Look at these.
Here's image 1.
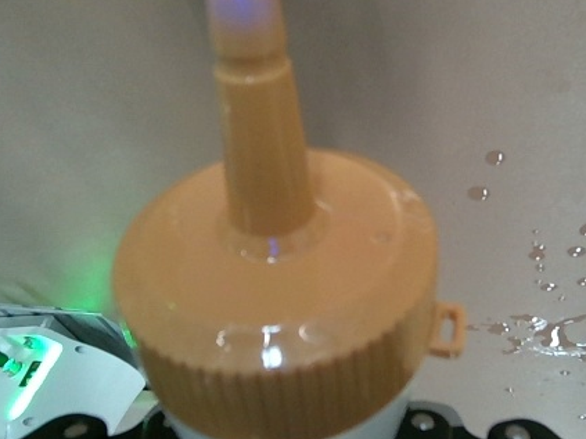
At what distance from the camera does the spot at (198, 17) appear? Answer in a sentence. The distance from the camera to the spot at (198, 17) is 26.3 cm.
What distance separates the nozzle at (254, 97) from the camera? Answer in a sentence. Along the camera's viewing axis, the nozzle at (254, 97) is 8.0 cm out.
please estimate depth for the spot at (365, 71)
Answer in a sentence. The distance between the lens and the spot at (365, 71) is 26.4 cm.
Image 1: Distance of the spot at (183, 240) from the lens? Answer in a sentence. The spot at (183, 240) has a depth from the camera of 10.3 cm.
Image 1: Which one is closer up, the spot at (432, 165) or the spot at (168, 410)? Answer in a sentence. In the depth comparison of the spot at (432, 165) and the spot at (168, 410), the closer one is the spot at (168, 410).
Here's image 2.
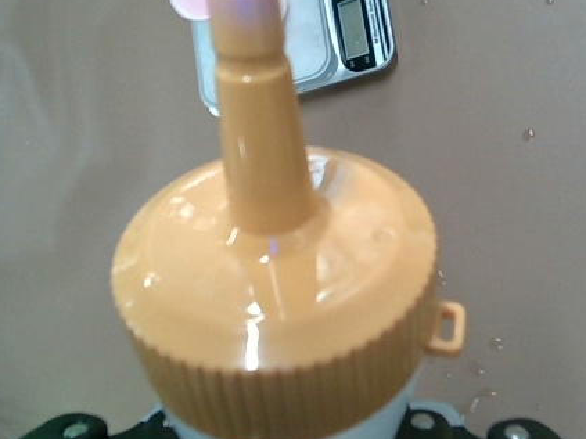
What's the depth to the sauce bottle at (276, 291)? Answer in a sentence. The sauce bottle at (276, 291) is at a depth of 9.1 cm.
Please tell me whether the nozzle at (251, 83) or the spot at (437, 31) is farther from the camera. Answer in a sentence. Between the spot at (437, 31) and the nozzle at (251, 83), the one that lies farther from the camera is the spot at (437, 31).
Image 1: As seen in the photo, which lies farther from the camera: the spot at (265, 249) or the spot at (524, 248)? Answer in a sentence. Measured from the camera, the farther of the spot at (265, 249) and the spot at (524, 248) is the spot at (524, 248).
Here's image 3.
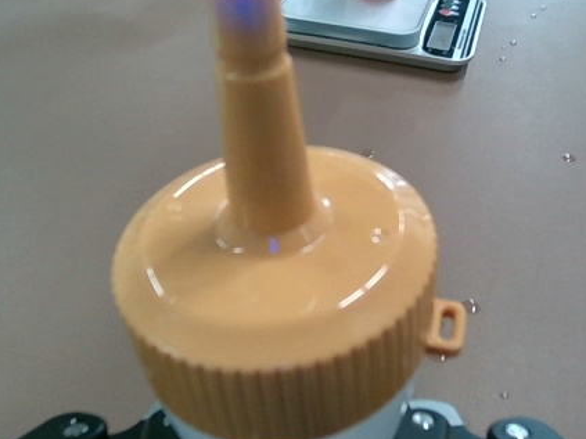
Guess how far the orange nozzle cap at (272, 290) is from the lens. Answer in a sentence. From the lens, the orange nozzle cap at (272, 290) is about 8.4 cm away.
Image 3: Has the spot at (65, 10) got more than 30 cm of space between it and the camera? Yes.
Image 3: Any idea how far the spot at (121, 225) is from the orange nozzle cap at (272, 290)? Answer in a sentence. The spot at (121, 225) and the orange nozzle cap at (272, 290) are 32.0 cm apart.
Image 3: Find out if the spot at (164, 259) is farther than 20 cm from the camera No.
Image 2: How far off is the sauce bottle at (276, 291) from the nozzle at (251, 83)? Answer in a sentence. The distance separating the nozzle at (251, 83) and the sauce bottle at (276, 291) is roughly 3.4 cm.
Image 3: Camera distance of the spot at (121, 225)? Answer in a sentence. From the lens, the spot at (121, 225) is about 38.2 cm away.
